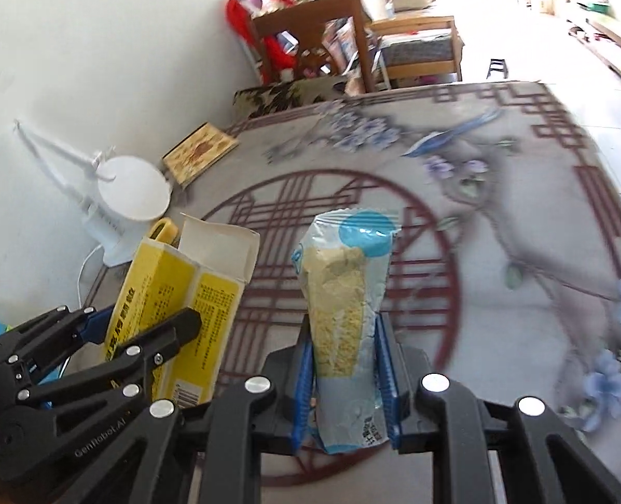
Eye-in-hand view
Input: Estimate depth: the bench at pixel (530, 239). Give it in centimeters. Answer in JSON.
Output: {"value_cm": 28.0}
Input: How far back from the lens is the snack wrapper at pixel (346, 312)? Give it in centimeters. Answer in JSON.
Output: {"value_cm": 10.3}
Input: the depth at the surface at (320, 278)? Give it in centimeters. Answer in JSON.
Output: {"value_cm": 10.5}
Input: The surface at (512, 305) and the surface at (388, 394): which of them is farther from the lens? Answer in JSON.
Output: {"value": "surface at (512, 305)"}
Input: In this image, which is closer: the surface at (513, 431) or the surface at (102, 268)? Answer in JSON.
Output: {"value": "surface at (513, 431)"}
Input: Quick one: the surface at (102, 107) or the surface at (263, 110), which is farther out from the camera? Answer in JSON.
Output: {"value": "surface at (263, 110)"}
